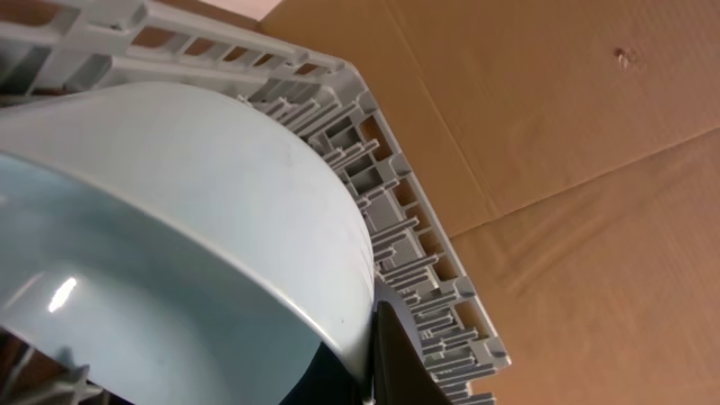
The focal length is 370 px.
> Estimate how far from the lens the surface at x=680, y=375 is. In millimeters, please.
442
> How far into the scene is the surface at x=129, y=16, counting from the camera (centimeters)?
20
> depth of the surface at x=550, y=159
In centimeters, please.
44
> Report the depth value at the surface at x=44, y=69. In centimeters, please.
19
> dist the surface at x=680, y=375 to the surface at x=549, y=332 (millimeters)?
147
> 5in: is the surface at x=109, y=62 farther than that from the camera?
yes
